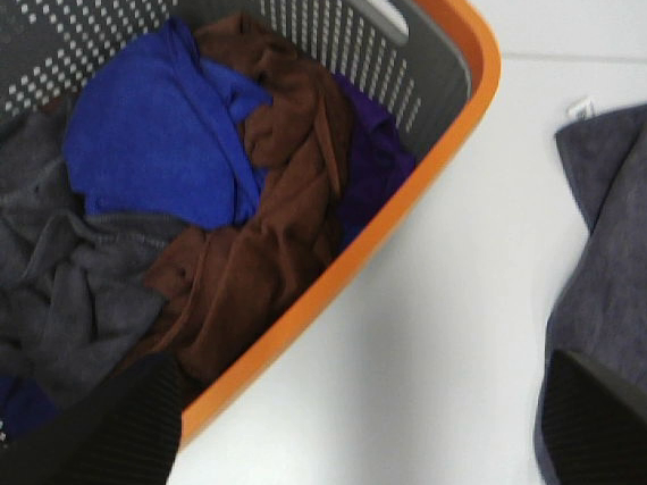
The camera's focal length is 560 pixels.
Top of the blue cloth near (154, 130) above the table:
3 inches
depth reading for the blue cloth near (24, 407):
14 inches
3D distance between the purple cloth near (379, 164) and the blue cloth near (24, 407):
12 inches
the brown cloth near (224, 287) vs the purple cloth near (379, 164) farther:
the purple cloth
